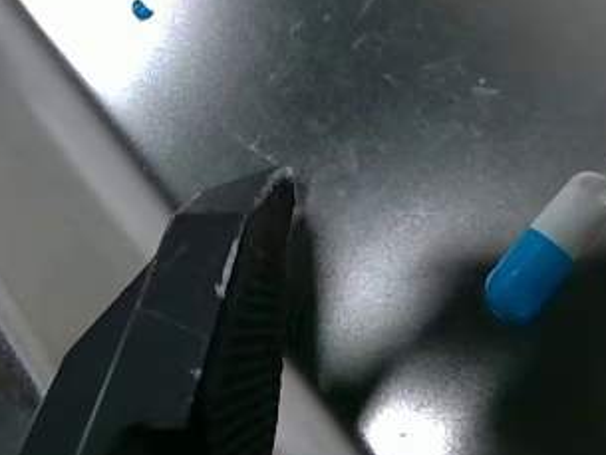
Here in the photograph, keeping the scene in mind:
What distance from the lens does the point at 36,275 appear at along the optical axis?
0.107m

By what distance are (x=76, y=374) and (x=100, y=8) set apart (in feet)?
0.232

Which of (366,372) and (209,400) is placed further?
(366,372)

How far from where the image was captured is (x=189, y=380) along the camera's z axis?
0.212 feet

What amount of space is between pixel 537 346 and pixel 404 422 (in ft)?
0.063

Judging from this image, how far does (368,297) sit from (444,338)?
11 mm

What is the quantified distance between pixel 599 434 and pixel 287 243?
46 mm

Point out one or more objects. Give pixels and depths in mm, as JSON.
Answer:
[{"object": "blue-white capsule", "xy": [549, 249], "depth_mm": 96}]

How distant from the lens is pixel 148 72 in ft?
0.380

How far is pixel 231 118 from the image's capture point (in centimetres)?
11.2

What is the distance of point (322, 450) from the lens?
100 millimetres

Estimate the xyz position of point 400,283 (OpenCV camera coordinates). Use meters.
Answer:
(0.013, 0.007, 0.103)

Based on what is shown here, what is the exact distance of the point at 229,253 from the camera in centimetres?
8.1

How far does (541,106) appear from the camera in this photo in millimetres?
103

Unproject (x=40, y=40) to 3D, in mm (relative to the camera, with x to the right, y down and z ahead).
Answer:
(-40, -28, 119)

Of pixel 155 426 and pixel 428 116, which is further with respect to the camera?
pixel 428 116

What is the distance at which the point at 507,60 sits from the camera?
10.6cm

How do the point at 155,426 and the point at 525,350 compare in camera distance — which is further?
the point at 525,350
